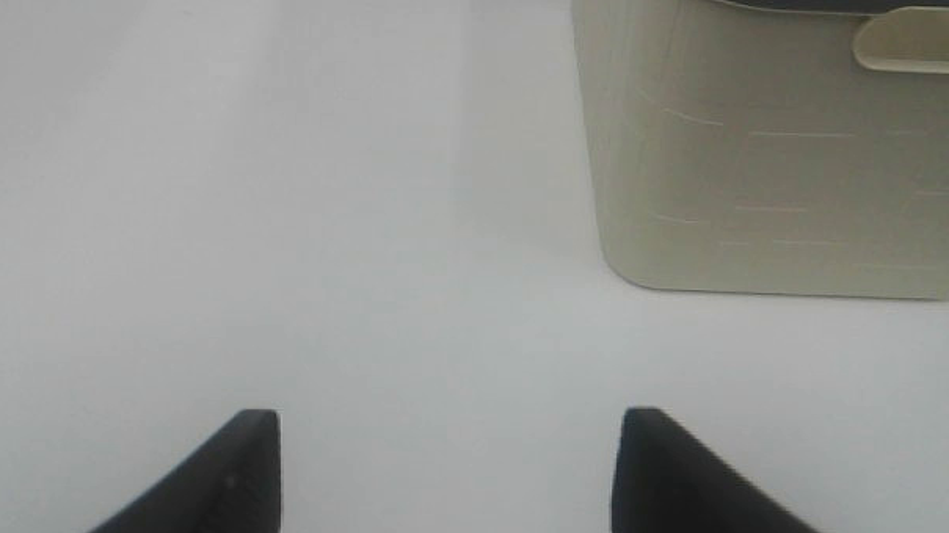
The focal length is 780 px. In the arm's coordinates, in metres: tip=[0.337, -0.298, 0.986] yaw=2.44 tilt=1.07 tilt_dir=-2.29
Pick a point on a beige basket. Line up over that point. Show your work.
Beige basket: at (761, 148)
Where the gripper would land: below the picture
Gap right in the picture ≈ 0.155 m
Gap up in the picture ≈ 0.220 m
Picture right, in the arm's axes = (cos(yaw), sin(yaw)) = (cos(2.44), sin(2.44)) = (-0.764, 0.645)
Picture up, in the arm's axes = (-sin(yaw), cos(yaw)) = (-0.645, -0.764)
Move = gap right · picture right + gap up · picture up = 0.155 · (-0.764, 0.645) + 0.220 · (-0.645, -0.764) = (-0.260, -0.068) m
New position = tip + move = (0.337, -0.298) + (-0.260, -0.068) = (0.077, -0.366) m
Length of the move = √((-0.260)² + (-0.068)²) = 0.269 m
Lined up before the move (within 0.02 m)? 0.269 ≥ 0.02, so no
